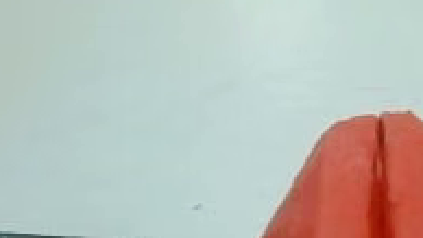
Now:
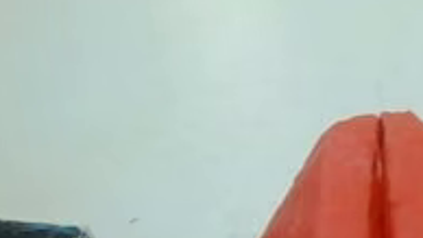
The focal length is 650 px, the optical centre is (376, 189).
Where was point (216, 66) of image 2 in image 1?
[268, 51]
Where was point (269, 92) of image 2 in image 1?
[321, 80]
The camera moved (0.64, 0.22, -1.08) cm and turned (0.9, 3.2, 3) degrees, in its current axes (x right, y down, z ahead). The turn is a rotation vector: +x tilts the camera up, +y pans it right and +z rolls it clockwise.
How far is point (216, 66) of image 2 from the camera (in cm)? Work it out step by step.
Match in image 1: (268, 51)
Lens distortion: small
With the camera's turn undone = (268, 51) rotated by (-0.9, -3.2, -3) degrees = (224, 67)
Shift in x = 224 - 216 = 8 px, too small to triangulate
Depth ≈ 34.7 cm
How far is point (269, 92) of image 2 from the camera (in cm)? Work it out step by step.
Match in image 1: (321, 80)
Lens distortion: small
With the camera's turn undone = (321, 80) rotated by (-0.9, -3.2, -3) degrees = (279, 94)
Shift in x = 279 - 269 = 10 px
Pixels from centre = 279 - 376 = -97 px
Depth = (focal length * move right - pixels from centre * move ahead) / shift = (650 * 0.64 - (-97) * (-1.08)) / 10 = (416 - 104.76) / 10 = 311.24 / 10 = 31.1 cm
